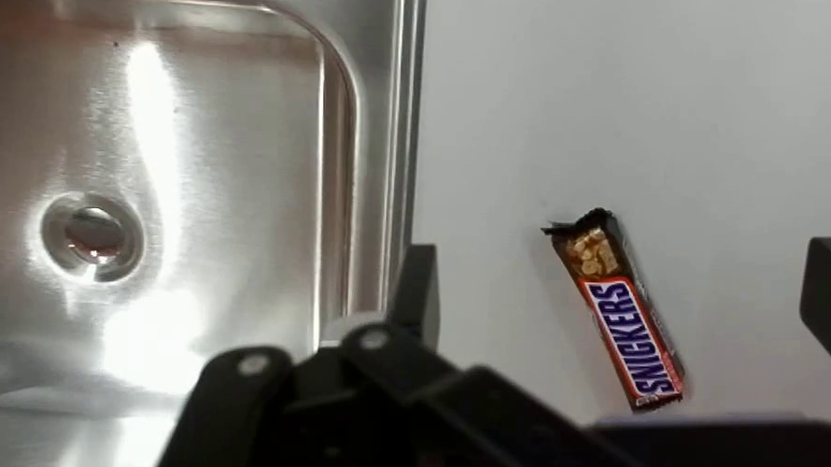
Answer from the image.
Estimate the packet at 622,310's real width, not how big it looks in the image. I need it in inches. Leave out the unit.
1.2
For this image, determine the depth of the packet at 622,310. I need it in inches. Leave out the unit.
13.7
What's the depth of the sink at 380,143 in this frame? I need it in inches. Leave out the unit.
13.5
